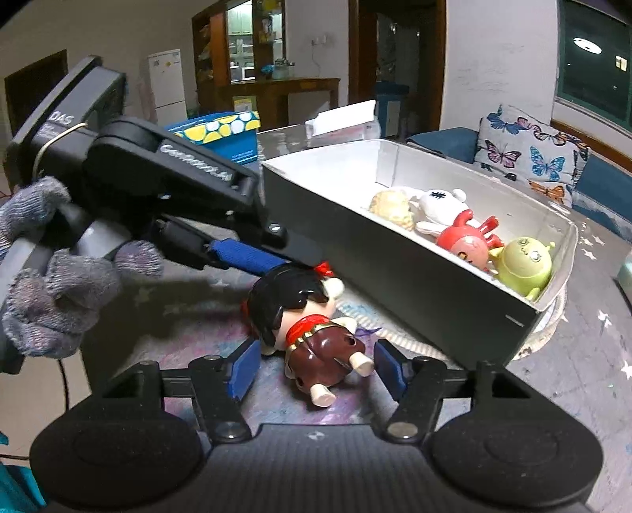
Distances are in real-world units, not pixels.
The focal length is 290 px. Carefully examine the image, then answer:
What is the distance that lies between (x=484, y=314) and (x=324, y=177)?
25.9 centimetres

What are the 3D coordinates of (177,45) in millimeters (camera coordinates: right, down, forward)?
(-2076, -3443, 3020)

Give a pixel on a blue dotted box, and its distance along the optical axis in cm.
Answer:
(225, 134), 42.8 cm

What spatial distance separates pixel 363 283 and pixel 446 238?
7.8 centimetres

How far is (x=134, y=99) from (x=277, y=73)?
2.505 m

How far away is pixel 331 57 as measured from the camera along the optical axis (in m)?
2.055

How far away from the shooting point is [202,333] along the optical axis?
210mm

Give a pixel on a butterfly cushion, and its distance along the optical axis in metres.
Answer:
(529, 158), 1.114 metres

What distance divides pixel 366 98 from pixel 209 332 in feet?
8.562

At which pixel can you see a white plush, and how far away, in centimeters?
[439,205], 26.8 centimeters

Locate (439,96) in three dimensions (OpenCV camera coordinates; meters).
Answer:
(0.844, -1.235, 1.634)

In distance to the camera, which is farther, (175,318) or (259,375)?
(175,318)

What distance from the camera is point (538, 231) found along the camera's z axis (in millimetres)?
248

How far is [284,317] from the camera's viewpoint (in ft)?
0.533

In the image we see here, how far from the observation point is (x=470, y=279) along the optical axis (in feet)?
0.482

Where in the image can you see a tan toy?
(391, 205)

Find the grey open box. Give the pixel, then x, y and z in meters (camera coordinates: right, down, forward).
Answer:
(415, 284), at (0.065, 0.006, 0.186)

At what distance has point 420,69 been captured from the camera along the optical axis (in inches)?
114.86

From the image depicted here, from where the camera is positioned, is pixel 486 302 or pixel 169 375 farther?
pixel 486 302

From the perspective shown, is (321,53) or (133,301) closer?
(133,301)

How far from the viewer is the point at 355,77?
2.034 m

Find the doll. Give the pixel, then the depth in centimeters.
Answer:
(304, 316), 16.4 centimeters

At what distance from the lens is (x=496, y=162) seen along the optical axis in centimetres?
123.3
